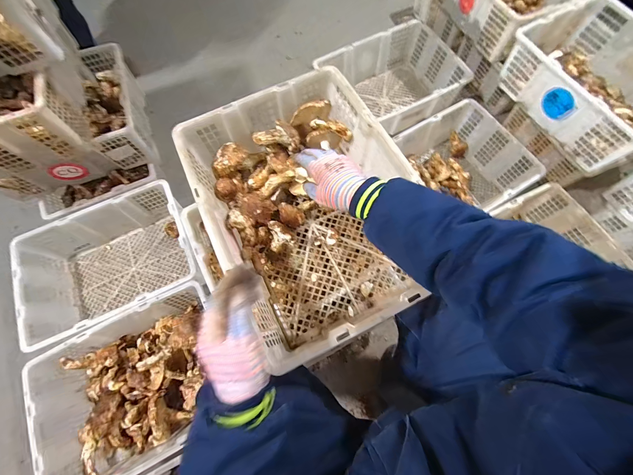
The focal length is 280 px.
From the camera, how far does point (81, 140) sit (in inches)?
26.27

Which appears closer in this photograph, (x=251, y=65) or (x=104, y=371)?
(x=104, y=371)

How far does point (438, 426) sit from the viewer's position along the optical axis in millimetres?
252

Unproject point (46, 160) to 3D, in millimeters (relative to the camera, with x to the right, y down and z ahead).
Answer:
(-656, -188, 673)

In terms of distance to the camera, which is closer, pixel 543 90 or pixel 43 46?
pixel 43 46

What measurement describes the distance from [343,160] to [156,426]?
75.8 cm

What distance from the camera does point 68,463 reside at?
0.689 m

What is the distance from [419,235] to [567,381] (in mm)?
186

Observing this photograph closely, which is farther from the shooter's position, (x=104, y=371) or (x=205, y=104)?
(x=205, y=104)

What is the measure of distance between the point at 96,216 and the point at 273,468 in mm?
921

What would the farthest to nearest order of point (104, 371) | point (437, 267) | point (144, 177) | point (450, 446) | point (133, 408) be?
point (144, 177) > point (104, 371) > point (133, 408) > point (437, 267) > point (450, 446)

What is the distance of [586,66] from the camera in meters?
0.920

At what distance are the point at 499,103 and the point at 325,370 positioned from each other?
3.734ft

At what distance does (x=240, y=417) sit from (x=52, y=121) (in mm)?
721

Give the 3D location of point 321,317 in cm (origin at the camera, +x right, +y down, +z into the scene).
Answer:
(1.1, 16.1, 55.6)

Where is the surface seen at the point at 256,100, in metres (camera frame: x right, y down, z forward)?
(-0.119, -0.274, 0.553)

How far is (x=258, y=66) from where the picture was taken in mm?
1190

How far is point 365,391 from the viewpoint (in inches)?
31.43

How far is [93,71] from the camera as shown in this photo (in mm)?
839

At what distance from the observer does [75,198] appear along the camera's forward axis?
34.38 inches

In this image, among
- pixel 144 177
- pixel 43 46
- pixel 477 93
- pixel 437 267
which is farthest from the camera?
pixel 477 93

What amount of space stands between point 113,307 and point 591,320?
1111mm

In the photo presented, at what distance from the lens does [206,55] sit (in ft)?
3.985
